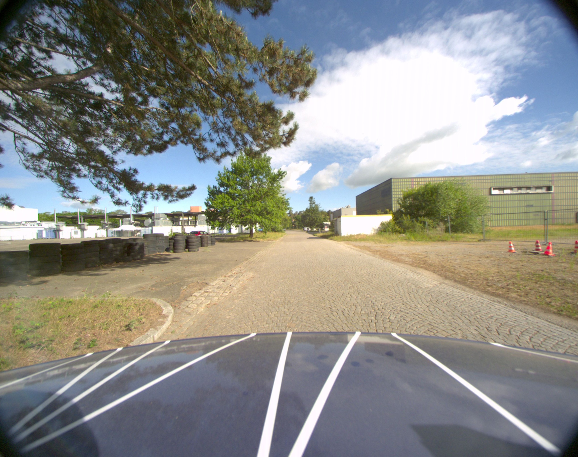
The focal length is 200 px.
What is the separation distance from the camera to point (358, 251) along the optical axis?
1216cm

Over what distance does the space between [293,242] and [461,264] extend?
1597 cm

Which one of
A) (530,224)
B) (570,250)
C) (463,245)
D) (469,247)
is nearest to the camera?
(570,250)

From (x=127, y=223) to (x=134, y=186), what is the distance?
70461 millimetres

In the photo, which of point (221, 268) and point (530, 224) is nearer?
point (221, 268)

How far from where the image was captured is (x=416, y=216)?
25399mm

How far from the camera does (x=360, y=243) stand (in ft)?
55.0

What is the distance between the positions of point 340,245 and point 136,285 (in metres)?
13.3

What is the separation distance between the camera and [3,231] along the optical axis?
58918mm

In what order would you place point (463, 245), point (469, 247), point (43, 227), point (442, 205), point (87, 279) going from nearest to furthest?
point (87, 279)
point (469, 247)
point (463, 245)
point (442, 205)
point (43, 227)

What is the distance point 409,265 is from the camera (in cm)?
791

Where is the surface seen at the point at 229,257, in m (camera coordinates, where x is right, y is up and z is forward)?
(-3.43, -1.52, 11.50)

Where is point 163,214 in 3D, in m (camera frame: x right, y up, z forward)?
(-37.33, 4.92, 59.79)

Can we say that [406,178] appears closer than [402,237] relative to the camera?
No

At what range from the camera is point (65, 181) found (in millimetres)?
5045

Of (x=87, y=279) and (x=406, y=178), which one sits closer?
(x=87, y=279)

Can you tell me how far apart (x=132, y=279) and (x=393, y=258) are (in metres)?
10.4

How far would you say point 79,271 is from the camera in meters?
8.10

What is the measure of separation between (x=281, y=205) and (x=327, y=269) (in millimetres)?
18525

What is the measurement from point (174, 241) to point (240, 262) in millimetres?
7948

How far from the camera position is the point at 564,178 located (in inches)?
1475

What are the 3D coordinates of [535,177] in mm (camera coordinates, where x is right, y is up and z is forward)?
(45326, 9790, 37535)

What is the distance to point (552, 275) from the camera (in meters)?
5.66
